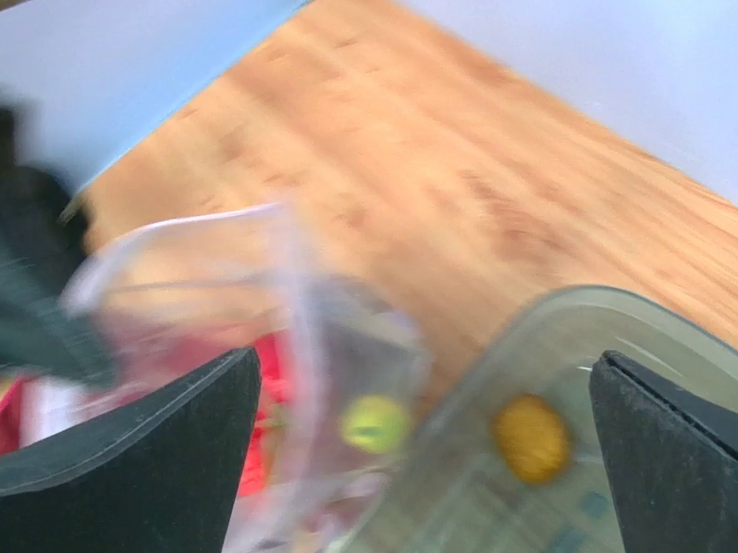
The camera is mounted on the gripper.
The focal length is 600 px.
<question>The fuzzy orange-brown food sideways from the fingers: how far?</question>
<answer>The side-to-side move that centers the gripper on the fuzzy orange-brown food is 82 millimeters to the right.</answer>
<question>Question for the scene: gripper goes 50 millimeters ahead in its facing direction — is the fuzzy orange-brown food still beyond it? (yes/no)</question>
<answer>yes</answer>
